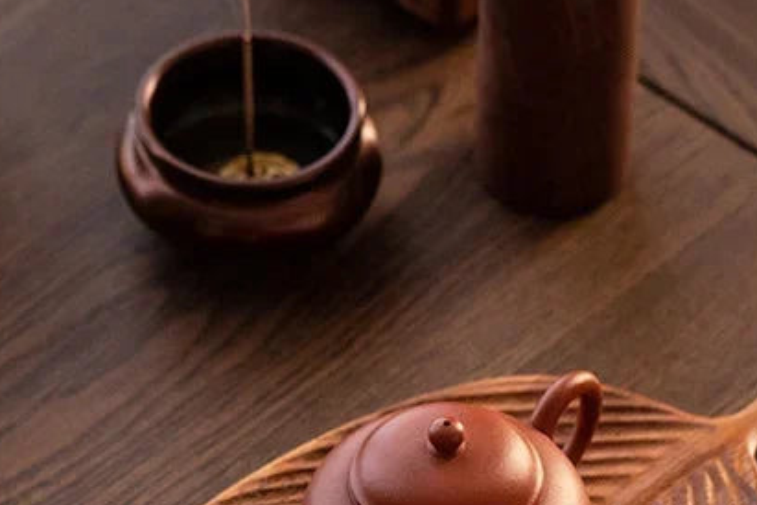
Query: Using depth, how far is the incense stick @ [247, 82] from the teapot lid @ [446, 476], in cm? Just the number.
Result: 23
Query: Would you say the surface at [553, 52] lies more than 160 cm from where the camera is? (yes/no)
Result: No.
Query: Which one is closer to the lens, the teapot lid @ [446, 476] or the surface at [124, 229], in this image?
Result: teapot lid @ [446, 476]
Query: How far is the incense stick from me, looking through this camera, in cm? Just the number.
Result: 126
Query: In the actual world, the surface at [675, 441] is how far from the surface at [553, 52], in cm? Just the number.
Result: 16
